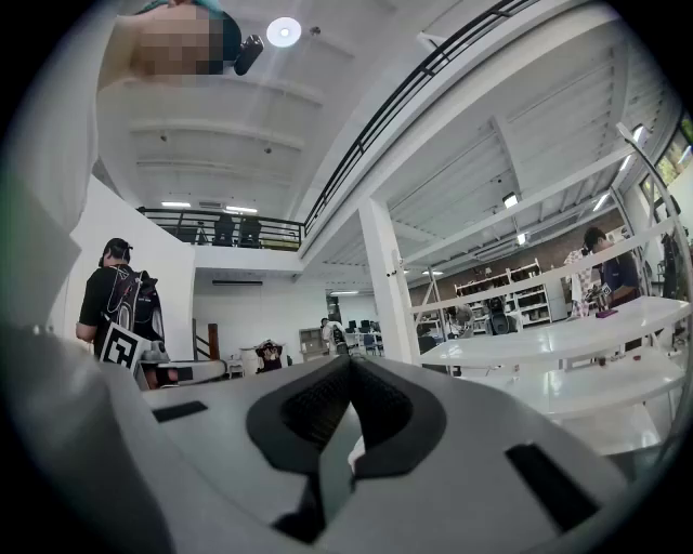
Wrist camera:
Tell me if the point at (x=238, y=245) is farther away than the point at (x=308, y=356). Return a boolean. false
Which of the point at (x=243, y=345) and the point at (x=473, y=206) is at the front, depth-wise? the point at (x=473, y=206)
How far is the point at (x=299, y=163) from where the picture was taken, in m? about 4.49 m
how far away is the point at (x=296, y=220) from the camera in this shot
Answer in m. about 5.57 m
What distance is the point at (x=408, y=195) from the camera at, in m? about 2.05 m
